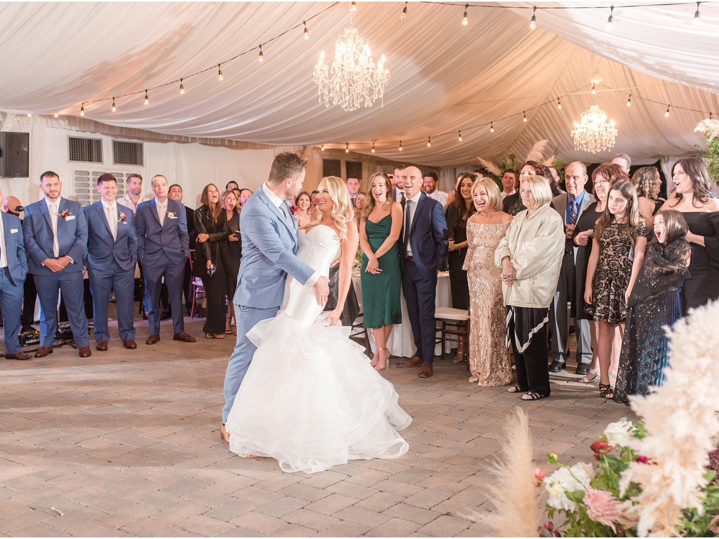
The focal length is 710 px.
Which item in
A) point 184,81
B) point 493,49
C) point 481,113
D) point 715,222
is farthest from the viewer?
point 481,113

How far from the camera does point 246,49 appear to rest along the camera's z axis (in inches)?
296

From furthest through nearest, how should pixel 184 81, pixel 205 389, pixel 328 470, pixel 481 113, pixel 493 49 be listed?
pixel 481 113 > pixel 493 49 > pixel 184 81 > pixel 205 389 > pixel 328 470

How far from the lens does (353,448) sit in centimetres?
387

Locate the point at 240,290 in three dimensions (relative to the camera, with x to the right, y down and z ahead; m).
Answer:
(-0.68, 0.12, 4.07)

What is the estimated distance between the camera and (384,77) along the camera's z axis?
768cm

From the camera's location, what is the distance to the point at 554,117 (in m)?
14.6

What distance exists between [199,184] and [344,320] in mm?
5919

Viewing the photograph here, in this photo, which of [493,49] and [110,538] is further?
[493,49]

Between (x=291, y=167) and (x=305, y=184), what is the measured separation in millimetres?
10155

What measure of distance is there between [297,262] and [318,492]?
1220 mm

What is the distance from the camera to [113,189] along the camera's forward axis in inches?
284

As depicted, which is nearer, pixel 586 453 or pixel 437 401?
pixel 586 453

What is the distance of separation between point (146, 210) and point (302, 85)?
2716mm

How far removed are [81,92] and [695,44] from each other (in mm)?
6311

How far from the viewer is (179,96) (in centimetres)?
859

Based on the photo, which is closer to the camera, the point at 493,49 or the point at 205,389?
the point at 205,389

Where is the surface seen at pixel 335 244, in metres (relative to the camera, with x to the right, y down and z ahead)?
(-0.14, -0.15, 4.25)

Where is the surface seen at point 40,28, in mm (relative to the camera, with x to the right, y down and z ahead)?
(-2704, -2046, 6053)

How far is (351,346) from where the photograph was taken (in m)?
4.14

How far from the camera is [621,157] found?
6.34m

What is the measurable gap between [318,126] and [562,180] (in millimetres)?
5102

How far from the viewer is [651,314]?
455 centimetres
